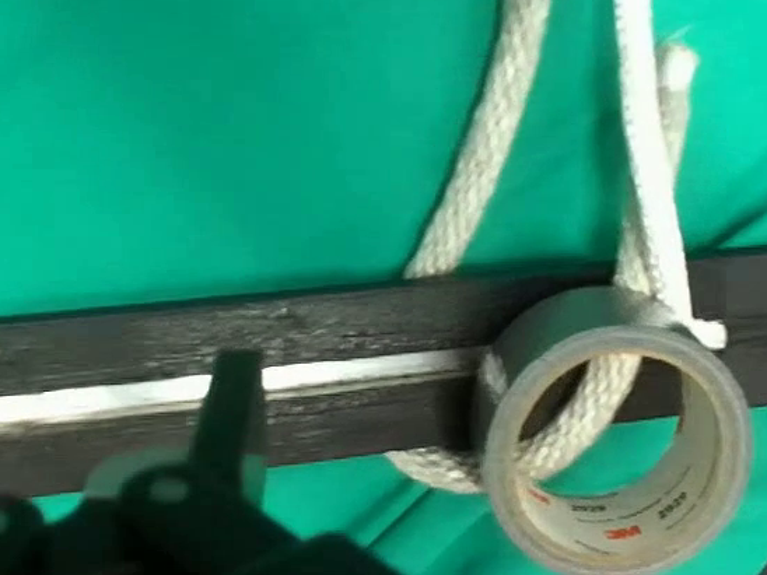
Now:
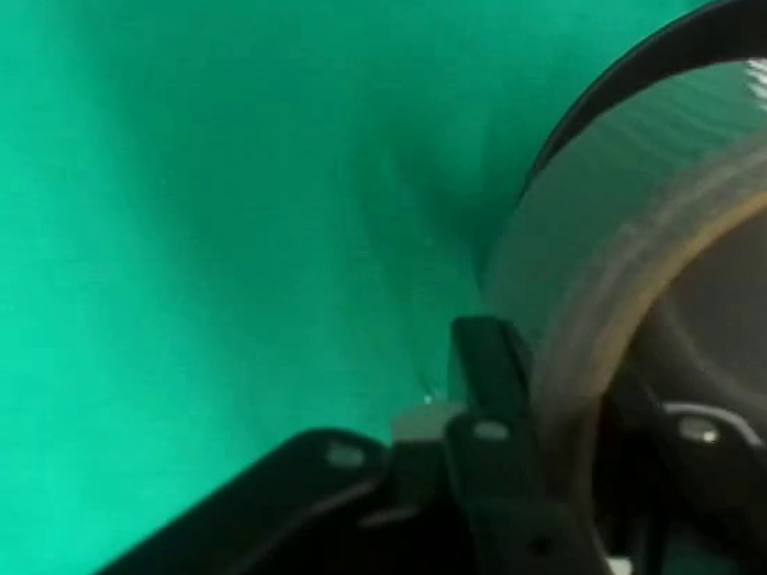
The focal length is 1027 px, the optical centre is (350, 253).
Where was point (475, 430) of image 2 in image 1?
on the gripper
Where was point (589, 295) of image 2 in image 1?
moved
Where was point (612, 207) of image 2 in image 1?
moved
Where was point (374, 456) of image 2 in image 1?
on the gripper
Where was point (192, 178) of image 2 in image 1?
out of view
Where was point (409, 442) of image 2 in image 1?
on the gripper
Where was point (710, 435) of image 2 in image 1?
on the gripper
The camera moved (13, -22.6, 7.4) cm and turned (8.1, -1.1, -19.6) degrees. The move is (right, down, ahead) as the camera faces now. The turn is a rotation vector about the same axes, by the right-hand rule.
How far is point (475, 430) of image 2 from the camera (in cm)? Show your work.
Same point in image 1: it moves with the camera, so can't triangulate
Depth ≈ 12.7 cm
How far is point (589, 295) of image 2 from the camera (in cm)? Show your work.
Same point in image 1: it moved, so can't triangulate
Depth ≈ 13.8 cm
